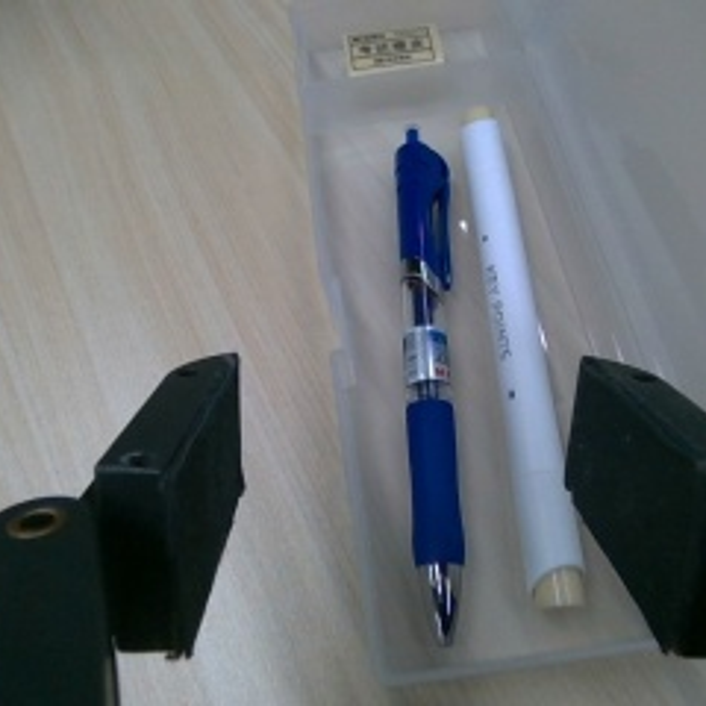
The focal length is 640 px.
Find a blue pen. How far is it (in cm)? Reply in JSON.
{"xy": [422, 366], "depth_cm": 16.0}
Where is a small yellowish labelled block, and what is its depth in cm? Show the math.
Location: (392, 48)
Edges: (348, 55), (439, 46)
Apparent size = √((439 - 348)² + (55 - 46)²) = 91 px
Actual size ≈ 3.3 cm
Depth = focal length · actual size / apparent size = 640 · 3.3 / 91 = 23.2 cm
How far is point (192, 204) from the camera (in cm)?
20.6
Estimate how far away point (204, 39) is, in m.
0.244
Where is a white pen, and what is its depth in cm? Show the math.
Location: (516, 366)
Edges: (499, 365), (546, 357)
Apparent size = √((546 - 499)² + (365 - 357)²) = 48 px
Actual size ≈ 1.2 cm
Depth = focal length · actual size / apparent size = 640 · 1.2 / 48 = 16.0 cm
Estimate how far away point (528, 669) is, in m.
0.139
